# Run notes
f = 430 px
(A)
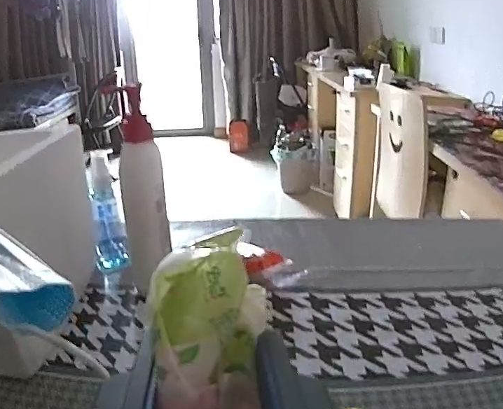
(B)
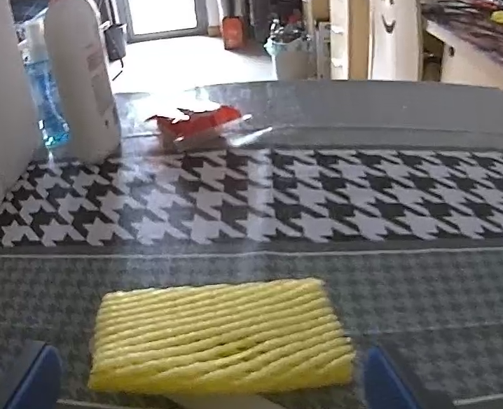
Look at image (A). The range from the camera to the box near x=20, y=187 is 28.2 centimeters.
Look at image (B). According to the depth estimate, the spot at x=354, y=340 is 20.0 centimeters from the camera.
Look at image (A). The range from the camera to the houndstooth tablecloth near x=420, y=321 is 37.2 centimeters.
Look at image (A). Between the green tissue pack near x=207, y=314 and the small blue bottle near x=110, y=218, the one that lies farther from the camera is the small blue bottle.
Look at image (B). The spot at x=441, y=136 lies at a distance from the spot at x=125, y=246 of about 29.4 centimeters.
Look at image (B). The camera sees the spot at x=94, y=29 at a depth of 31.2 centimeters.
